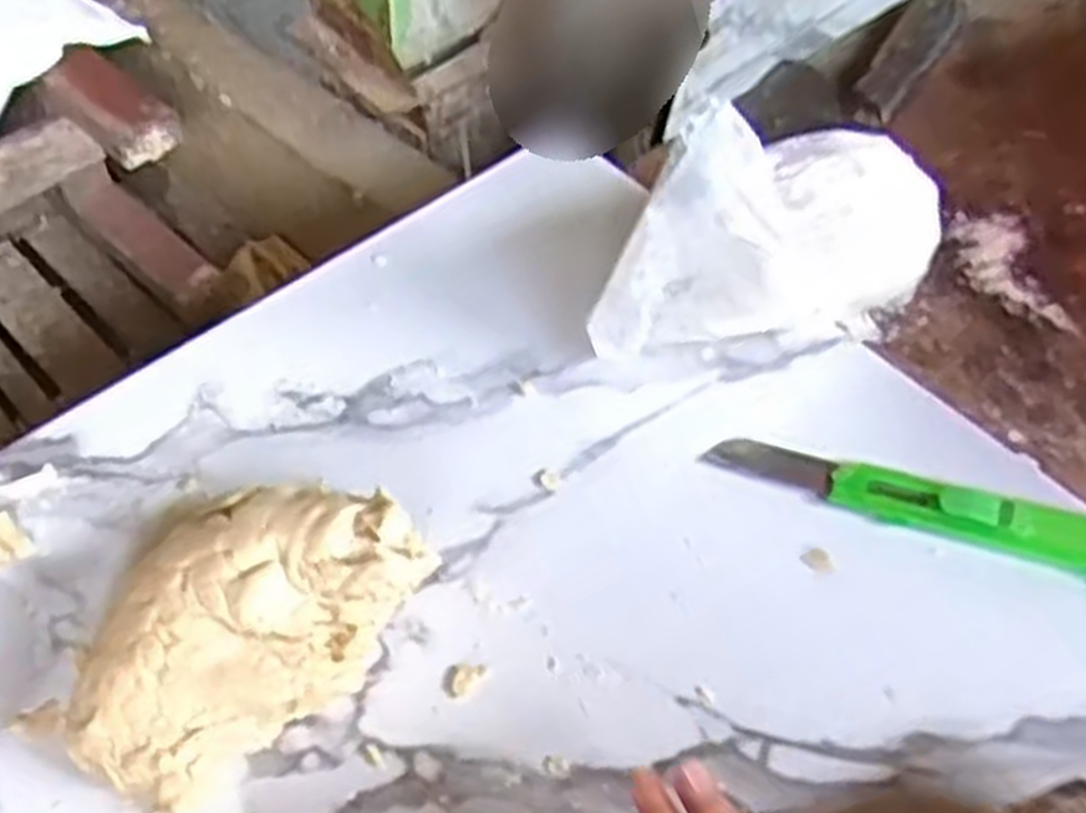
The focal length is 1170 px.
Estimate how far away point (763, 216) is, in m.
0.484
